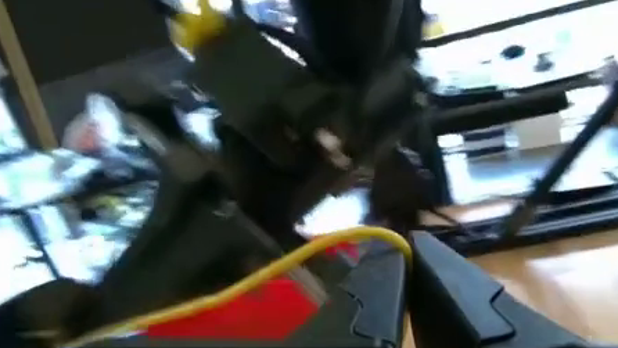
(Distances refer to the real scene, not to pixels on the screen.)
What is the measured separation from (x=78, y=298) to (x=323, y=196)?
11.4 cm

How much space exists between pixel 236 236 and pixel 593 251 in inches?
22.32

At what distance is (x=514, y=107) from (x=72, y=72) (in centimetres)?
338.7

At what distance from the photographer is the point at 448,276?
0.075 m

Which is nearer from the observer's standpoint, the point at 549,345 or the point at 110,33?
the point at 549,345

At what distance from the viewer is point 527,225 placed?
638 mm

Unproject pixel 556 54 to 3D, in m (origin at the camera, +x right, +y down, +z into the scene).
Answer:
(0.612, -0.295, 1.055)

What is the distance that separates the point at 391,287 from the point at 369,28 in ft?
0.563

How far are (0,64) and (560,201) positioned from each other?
4058 millimetres

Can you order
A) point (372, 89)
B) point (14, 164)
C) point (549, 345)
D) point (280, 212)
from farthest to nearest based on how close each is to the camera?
1. point (14, 164)
2. point (372, 89)
3. point (280, 212)
4. point (549, 345)

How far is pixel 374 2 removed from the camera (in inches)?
8.40

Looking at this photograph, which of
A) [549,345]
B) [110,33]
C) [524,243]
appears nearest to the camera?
[549,345]

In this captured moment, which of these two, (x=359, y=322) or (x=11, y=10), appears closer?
(x=359, y=322)

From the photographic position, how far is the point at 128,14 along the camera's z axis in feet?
10.760

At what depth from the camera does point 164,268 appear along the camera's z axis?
0.200 m

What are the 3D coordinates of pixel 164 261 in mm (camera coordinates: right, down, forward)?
(-62, 38, 201)

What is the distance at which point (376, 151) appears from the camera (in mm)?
244

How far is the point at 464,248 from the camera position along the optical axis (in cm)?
65.3

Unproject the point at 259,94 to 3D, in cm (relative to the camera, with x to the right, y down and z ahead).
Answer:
(-2.1, -3.5, 20.3)

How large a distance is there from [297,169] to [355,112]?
0.046 metres

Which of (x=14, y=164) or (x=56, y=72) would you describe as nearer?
(x=14, y=164)

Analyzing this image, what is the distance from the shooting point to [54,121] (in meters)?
3.554

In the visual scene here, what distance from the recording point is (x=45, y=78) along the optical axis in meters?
3.513
